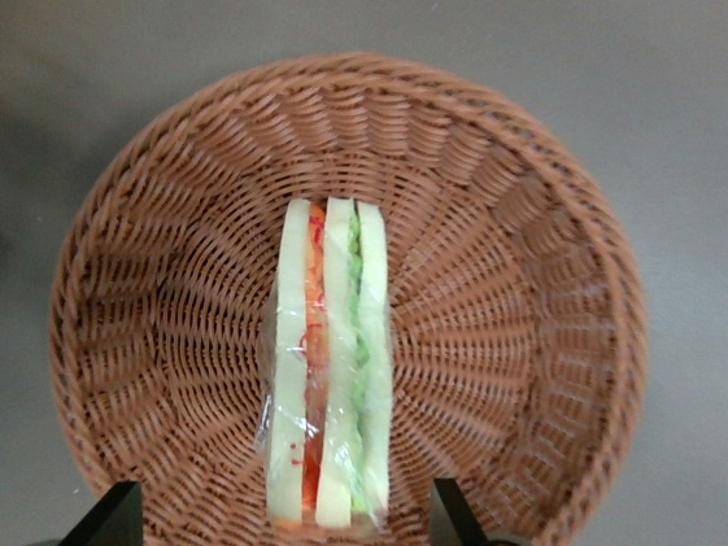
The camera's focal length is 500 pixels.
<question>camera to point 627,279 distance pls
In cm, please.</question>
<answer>23.2 centimetres</answer>
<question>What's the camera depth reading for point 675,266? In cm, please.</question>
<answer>28.8 centimetres</answer>
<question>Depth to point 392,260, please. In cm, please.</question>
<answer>27.2 centimetres</answer>
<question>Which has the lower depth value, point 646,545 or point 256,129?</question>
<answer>point 256,129</answer>
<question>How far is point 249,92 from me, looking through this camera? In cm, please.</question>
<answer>22.5 centimetres</answer>
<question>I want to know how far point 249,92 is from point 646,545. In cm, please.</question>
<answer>34.8 centimetres</answer>
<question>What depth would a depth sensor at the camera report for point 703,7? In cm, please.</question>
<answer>27.1 centimetres</answer>
